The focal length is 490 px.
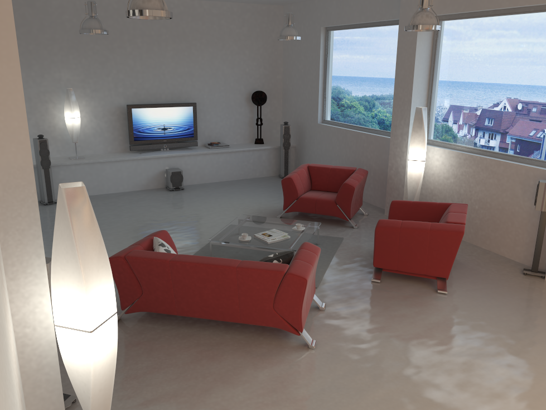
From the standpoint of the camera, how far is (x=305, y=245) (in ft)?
15.4

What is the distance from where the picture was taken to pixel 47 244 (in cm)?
659

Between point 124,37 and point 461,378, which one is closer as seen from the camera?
point 461,378

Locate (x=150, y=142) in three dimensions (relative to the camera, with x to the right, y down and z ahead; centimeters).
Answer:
(-238, -122, 964)

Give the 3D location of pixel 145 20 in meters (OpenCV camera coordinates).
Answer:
(-2.38, -3.45, 9.28)

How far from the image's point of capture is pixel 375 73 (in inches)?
327

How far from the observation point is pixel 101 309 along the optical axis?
2.55 m

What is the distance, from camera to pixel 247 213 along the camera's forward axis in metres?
8.03

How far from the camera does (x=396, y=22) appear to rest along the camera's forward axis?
25.2ft

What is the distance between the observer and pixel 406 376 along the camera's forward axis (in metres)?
3.89

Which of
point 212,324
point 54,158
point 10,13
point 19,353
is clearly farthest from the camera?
point 54,158

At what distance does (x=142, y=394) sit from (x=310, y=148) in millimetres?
7221

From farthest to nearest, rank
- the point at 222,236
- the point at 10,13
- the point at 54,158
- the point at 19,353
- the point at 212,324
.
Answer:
1. the point at 54,158
2. the point at 222,236
3. the point at 212,324
4. the point at 19,353
5. the point at 10,13

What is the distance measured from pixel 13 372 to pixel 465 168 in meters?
5.99

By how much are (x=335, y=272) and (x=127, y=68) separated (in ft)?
19.6

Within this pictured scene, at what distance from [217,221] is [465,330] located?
163 inches

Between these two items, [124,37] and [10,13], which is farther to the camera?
[124,37]

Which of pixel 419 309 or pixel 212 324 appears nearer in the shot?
pixel 212 324

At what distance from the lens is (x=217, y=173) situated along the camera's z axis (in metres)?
10.1

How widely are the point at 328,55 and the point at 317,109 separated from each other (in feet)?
3.37

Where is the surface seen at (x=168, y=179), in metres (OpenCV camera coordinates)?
(-1.98, -0.49, 9.37)

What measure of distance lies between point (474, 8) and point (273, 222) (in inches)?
148

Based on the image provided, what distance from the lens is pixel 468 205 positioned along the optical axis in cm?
673
